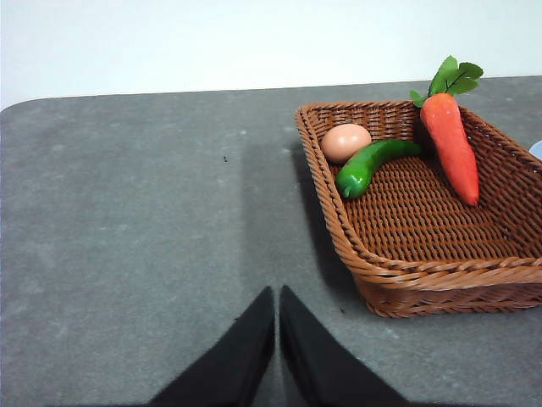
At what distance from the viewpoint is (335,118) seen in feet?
1.47

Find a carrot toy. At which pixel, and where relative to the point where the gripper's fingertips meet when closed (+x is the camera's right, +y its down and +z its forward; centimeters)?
(451, 144), offset (17.2, -8.9, 26.0)

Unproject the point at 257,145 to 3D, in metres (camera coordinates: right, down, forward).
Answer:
(-0.027, -0.077, 0.505)

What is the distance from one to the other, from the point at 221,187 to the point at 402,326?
0.767 ft

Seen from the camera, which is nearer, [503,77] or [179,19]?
[179,19]

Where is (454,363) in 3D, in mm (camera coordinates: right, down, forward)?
(109, 98, 238)

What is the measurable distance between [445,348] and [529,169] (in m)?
0.18

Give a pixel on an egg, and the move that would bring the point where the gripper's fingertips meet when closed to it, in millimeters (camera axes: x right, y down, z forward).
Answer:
(345,142), offset (73, -96, 290)

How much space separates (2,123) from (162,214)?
1.245ft

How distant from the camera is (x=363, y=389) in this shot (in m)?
0.07

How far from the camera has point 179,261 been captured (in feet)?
1.03

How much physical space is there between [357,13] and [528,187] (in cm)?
47.2

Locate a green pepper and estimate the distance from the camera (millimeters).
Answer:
(368, 165), 373 millimeters

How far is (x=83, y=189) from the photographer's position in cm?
41.0

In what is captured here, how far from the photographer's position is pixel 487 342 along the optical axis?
0.25m

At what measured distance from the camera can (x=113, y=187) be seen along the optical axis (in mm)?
413

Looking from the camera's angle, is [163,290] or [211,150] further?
[211,150]

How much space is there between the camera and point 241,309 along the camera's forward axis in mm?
273

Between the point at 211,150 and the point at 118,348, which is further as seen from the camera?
the point at 211,150

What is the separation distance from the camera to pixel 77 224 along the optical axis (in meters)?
0.36
